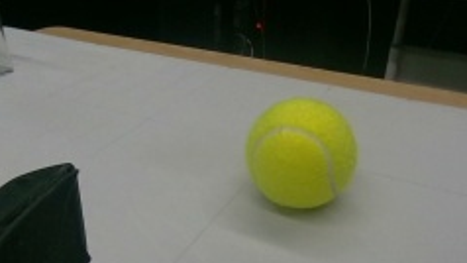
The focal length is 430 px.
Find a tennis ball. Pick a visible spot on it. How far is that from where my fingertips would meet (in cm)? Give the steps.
Where the fingertips would meet: at (290, 191), depth ≈ 11.2 cm
Tennis ball: at (301, 152), depth ≈ 23.0 cm
Ahead = object depth - fingertip depth = 23.0 - 11.2 = 11.8 cm
Right of the fingertips ≈ 1.5 cm
Down from the fingertips ≈ -1.4 cm
Straight-line distance = √(ahead² + right² + down²) = √(11.8² + 1.5² + (-1.4)²) = 12.0 cm
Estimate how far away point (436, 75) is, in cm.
153.1
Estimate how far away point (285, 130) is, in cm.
23.3
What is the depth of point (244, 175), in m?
0.30
